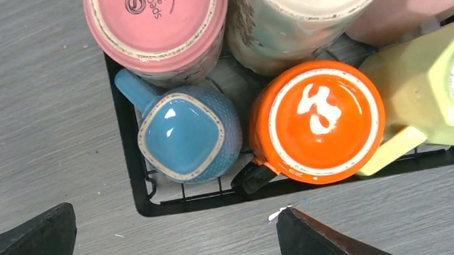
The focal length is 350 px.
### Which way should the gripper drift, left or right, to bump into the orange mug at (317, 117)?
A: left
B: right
B: right

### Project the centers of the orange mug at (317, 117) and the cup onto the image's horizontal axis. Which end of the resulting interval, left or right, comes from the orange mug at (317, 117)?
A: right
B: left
A: right

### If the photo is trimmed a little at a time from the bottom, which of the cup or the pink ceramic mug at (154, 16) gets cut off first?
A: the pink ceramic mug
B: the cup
B: the cup

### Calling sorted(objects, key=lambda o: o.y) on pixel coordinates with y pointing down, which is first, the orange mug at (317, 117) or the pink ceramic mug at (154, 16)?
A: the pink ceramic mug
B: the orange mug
A: the pink ceramic mug

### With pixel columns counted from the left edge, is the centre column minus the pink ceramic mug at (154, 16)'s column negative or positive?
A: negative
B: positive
B: positive

